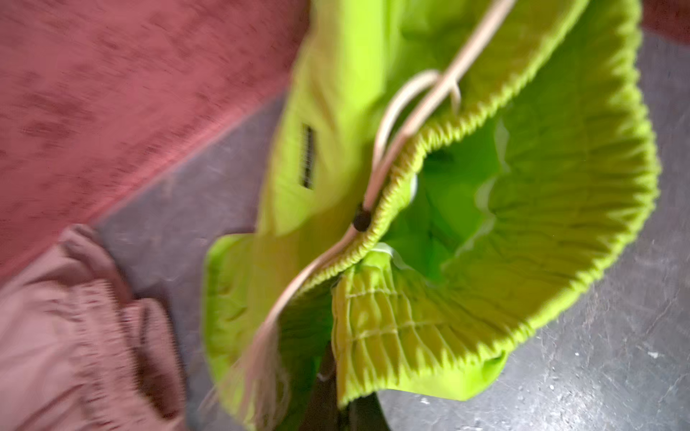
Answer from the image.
the surface at (180, 277) distance from lens ... 306 mm.
the surface at (203, 265) distance to camera ... 307 mm.
dist the surface at (176, 271) to the surface at (180, 277) ... 10 mm.
